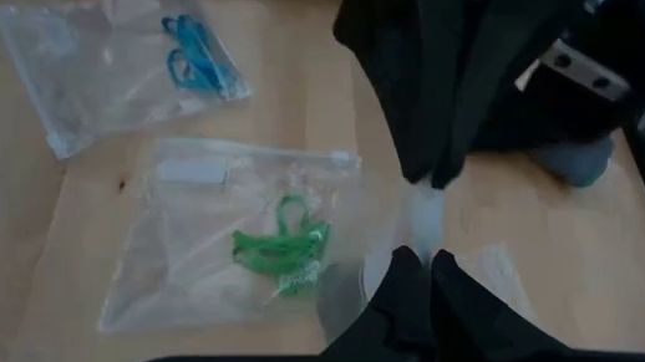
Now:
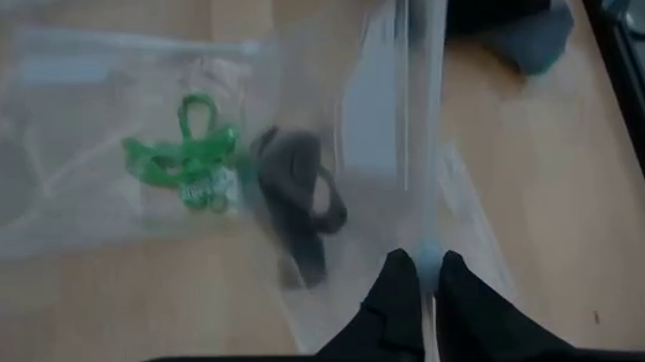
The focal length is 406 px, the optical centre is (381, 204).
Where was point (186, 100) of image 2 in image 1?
[284, 199]
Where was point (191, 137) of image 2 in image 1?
[286, 232]
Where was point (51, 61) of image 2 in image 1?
[184, 164]
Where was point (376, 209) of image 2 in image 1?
hidden
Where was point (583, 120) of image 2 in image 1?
[623, 229]
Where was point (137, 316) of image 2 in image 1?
out of view
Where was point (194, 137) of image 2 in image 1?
[289, 232]
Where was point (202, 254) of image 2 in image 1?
[291, 336]
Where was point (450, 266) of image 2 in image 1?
on the gripper
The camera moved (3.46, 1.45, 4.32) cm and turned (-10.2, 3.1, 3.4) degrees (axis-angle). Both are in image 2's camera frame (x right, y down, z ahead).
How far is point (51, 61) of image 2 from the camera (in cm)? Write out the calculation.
Match in image 1: (184, 164)
Lens distortion: small
Corrected for the turn = (184, 164) rotated by (10.2, -3.1, -3.4) degrees = (145, 100)
Shift in x = 145 − 51 = 94 px
Pixels from centre = 145 − 381 = -236 px
Depth = (focal length × move right − pixels from centre × move ahead) ÷ shift = (406 × 3.46 − (-236) × 4.32) ÷ 94 = (1404.76 − (-1019.52)) ÷ 94 = 2424.28 ÷ 94 = 25.8 cm
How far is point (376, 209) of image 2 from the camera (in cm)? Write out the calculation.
Match in image 1: hidden, so can't triangulate
Estimated depth ≈ 25.3 cm
